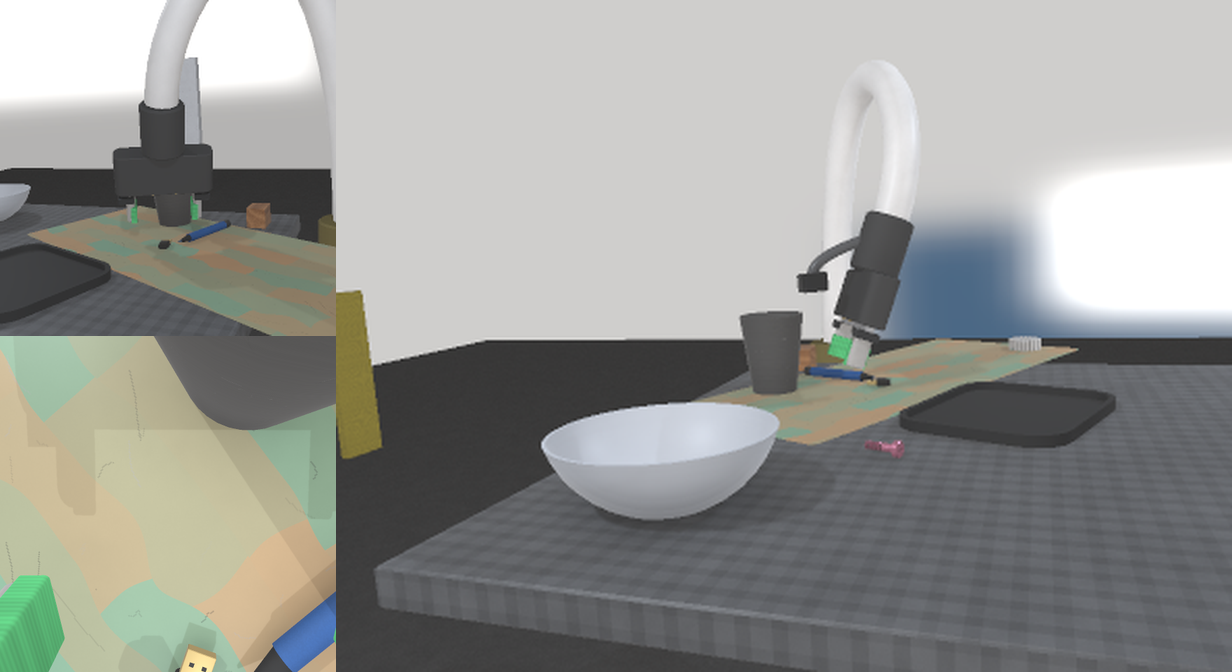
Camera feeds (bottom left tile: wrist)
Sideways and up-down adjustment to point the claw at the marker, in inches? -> Just 1.9 in right and 0.7 in down.
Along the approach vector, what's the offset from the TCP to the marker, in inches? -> Estimated 0.7 in.
